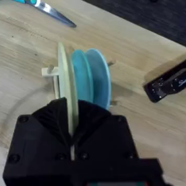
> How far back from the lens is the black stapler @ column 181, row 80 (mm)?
350 mm.
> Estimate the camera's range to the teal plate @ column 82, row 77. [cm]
26.6 cm.
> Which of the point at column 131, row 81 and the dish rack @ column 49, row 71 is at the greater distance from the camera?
The point at column 131, row 81.
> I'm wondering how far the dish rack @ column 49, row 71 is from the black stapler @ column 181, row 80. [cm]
23.1 cm.
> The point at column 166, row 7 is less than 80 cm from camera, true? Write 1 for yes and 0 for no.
0
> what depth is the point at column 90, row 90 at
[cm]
25.0 cm.
